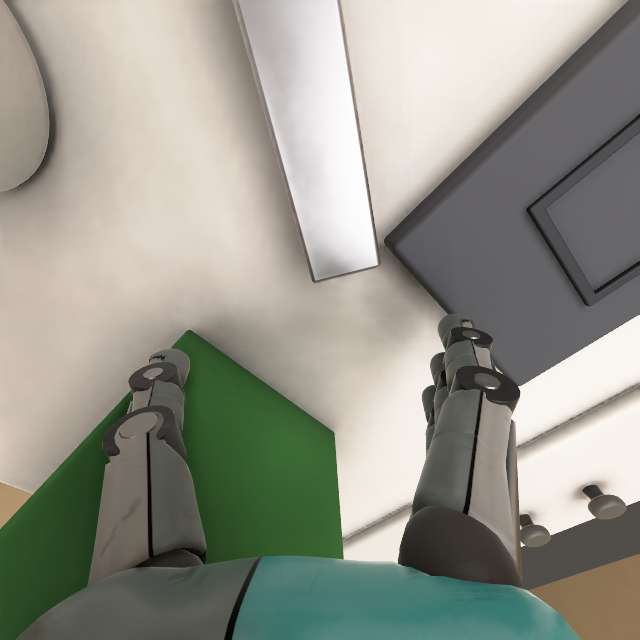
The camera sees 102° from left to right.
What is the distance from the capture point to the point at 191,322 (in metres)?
0.154

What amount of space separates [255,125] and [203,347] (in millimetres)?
117

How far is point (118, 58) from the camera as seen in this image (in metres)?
0.101

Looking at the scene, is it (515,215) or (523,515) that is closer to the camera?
(515,215)

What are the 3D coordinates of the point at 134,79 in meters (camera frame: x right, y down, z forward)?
(-0.076, -0.098, 0.104)

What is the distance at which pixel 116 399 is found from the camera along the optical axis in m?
0.181

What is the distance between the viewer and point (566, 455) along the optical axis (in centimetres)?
19.5

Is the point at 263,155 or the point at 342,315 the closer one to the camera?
the point at 263,155

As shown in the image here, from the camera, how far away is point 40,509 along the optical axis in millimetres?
69

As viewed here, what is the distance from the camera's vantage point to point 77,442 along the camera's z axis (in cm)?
20.0

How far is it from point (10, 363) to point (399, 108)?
27.0 centimetres

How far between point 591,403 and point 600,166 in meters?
0.174

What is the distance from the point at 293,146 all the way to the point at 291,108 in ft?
0.033

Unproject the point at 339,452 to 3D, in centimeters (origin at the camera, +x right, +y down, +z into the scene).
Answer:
(1.6, 10.8, 20.9)

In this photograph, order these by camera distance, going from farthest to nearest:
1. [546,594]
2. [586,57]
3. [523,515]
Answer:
[546,594] > [523,515] > [586,57]

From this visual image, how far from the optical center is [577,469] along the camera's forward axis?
20.3 cm

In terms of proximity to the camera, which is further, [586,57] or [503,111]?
[503,111]

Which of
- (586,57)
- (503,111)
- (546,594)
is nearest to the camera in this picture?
(586,57)

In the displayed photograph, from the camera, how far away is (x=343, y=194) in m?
0.093

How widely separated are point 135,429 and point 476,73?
179 mm

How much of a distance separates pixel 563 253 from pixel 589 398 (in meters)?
0.143

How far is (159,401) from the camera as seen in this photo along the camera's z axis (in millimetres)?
85

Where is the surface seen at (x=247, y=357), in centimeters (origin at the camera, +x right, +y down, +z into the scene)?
(-4.7, 2.4, 16.6)
